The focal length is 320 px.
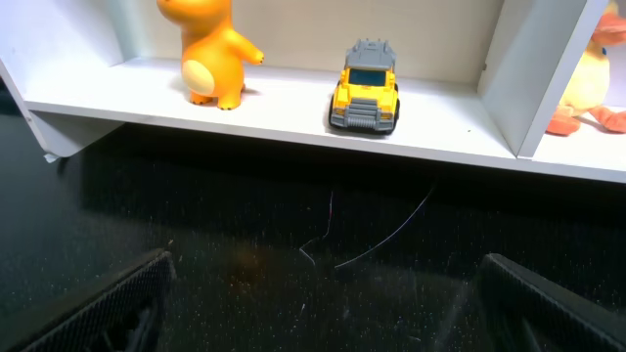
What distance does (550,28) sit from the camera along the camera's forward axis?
0.242m

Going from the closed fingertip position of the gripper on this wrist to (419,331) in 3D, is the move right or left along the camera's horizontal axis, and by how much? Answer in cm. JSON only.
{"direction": "right", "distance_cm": 8.5}

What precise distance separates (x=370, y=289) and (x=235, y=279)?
116 mm

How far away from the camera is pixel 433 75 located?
0.426 meters

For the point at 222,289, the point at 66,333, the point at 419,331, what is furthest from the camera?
the point at 222,289

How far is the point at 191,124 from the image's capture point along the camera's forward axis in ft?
1.070

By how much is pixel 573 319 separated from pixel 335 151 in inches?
15.76

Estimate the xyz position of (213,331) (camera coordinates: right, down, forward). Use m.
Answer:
(-0.069, 0.116, 0.236)

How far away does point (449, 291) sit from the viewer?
265 mm

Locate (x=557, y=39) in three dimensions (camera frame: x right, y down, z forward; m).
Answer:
(0.184, -0.101, 0.230)

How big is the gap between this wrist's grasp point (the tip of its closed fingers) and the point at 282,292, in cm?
17.9

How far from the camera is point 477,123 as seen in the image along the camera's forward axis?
320mm

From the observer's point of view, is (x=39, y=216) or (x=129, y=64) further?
(x=129, y=64)

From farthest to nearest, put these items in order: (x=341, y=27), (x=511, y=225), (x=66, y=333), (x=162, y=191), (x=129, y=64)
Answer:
(x=129, y=64) > (x=341, y=27) > (x=162, y=191) > (x=511, y=225) > (x=66, y=333)

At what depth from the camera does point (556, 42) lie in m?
0.231

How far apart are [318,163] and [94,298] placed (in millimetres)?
367

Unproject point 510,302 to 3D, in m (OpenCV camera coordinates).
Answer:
(0.046, 0.028, 0.071)

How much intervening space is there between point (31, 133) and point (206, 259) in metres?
0.415

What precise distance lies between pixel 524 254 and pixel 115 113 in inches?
17.41

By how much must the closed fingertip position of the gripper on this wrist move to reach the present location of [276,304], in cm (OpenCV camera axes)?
(-2.4, 6.7, 15.8)

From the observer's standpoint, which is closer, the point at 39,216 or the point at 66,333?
the point at 66,333

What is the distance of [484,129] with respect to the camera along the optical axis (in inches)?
12.20

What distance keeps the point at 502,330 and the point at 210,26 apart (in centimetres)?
31.4

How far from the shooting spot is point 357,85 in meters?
0.270

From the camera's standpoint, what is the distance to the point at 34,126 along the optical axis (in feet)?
1.271

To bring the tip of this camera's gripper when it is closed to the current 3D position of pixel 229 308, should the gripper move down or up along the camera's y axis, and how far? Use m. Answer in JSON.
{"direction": "down", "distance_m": 0.069}
